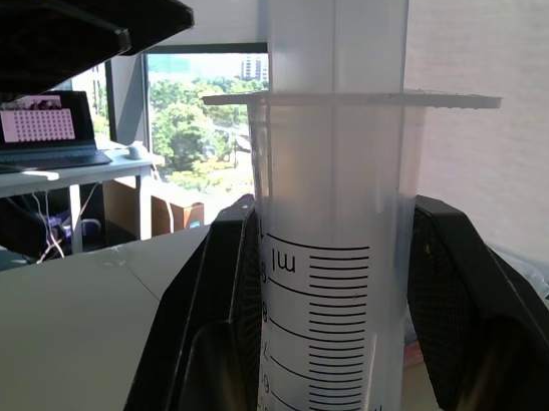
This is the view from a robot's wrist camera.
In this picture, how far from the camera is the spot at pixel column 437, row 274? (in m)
Somewhere near 0.073 m.
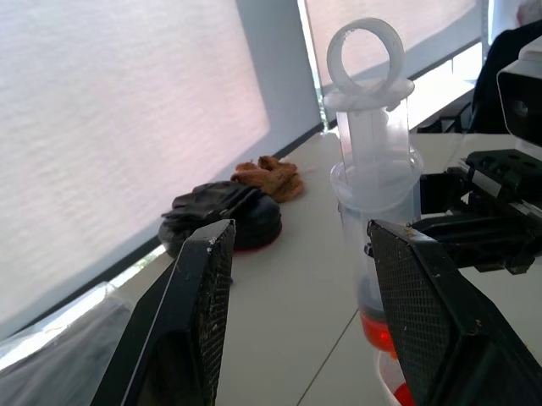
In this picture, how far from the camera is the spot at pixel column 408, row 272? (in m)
Somewhere near 0.077 m.
